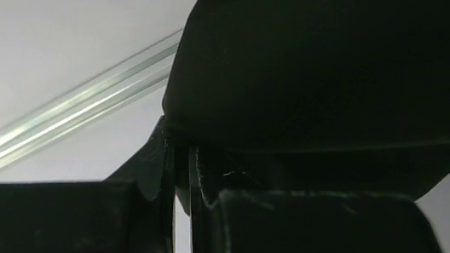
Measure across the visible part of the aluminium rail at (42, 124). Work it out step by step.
Physical size ≈ 3.8 cm
Edges: (35, 110), (52, 141)
Size in pixels = √((52 − 35)² + (141 − 110)²) = 35 px
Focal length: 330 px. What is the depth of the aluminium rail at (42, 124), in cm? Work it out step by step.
Depth = focal length × physical size ÷ size in pixels = 330 × 3.8 ÷ 35 = 35.8 cm
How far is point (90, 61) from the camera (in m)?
0.32
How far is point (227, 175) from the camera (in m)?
0.08
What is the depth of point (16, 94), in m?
0.33
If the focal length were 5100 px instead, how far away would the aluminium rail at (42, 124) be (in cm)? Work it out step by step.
Depth = focal length × physical size ÷ size in pixels = 5100 × 3.8 ÷ 35 = 553.7 cm
